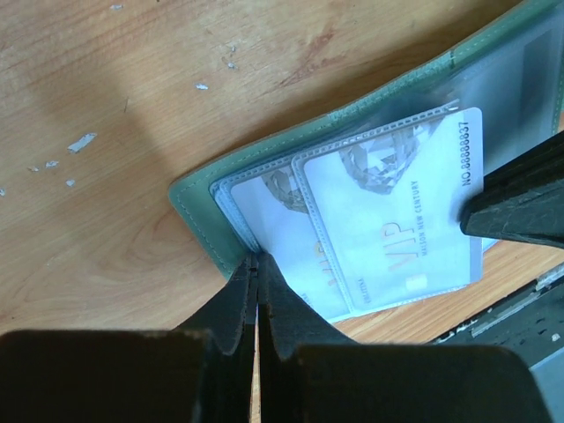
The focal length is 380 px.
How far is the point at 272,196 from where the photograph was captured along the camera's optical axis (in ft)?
0.42

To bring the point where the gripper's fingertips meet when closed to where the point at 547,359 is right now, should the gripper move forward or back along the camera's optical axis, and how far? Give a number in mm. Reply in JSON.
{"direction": "forward", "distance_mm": 189}

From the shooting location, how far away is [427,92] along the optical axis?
5.17 inches

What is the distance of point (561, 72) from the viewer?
0.15m

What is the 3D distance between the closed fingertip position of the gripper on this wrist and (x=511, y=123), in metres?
0.11

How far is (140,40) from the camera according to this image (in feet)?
0.32

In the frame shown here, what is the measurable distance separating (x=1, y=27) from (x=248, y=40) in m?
0.06

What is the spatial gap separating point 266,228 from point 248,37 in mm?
63

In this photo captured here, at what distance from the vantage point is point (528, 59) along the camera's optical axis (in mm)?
141

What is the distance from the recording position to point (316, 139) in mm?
127

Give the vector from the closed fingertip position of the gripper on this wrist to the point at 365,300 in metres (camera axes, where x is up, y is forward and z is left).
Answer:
(-0.019, 0.016, -0.045)

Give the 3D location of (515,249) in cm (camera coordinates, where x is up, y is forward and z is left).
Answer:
(-2.3, 23.1, -13.8)

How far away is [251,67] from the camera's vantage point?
0.11 metres

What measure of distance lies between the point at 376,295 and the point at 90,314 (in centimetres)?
11.4

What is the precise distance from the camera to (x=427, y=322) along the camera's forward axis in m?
0.24

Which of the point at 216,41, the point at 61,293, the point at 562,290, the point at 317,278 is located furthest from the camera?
the point at 562,290

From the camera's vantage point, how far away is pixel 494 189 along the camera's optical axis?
12.9 cm

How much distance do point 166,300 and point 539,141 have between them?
0.549 ft

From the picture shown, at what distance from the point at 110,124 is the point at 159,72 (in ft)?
0.07

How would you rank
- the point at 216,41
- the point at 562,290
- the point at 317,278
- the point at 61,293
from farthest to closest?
the point at 562,290 → the point at 317,278 → the point at 61,293 → the point at 216,41

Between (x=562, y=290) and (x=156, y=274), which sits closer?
(x=156, y=274)

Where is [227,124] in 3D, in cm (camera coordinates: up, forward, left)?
(2.8, 12.1, 1.7)

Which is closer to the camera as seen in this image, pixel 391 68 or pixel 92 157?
pixel 92 157

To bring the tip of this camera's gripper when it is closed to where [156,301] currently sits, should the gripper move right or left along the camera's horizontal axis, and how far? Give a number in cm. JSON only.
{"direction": "left", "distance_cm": 3.9}

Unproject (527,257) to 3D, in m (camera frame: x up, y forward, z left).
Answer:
(-0.029, 0.242, -0.151)

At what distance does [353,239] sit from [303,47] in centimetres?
6.8

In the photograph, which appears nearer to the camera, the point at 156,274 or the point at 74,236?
the point at 74,236
